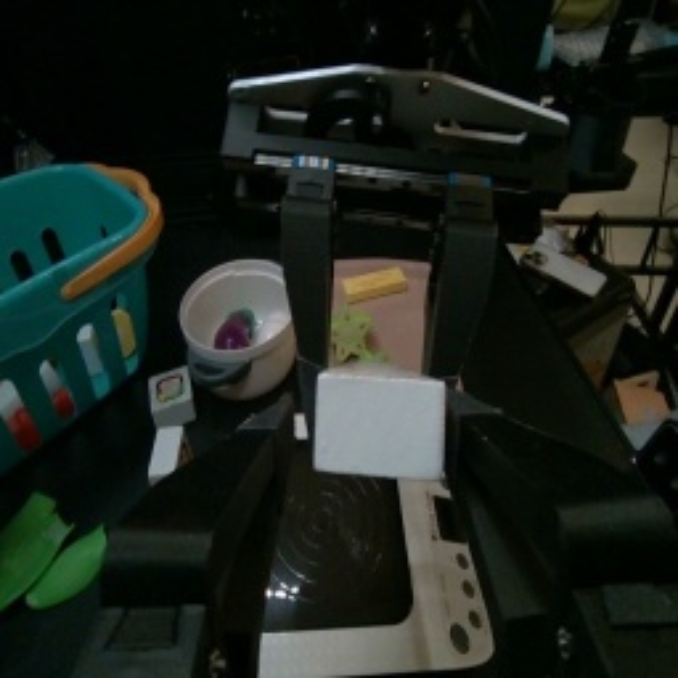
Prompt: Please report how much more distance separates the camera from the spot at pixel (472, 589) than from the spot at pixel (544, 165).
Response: 130 mm

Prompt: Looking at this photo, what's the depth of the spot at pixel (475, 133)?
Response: 156 mm

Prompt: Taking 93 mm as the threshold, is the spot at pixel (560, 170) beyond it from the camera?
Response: Yes

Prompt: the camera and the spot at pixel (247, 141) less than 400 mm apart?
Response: Yes

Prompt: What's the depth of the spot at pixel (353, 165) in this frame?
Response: 155 mm

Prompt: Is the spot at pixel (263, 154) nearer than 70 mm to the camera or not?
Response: No

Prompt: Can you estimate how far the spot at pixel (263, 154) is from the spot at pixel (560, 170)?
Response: 113 mm

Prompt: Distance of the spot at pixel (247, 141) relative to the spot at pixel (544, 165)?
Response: 113 mm

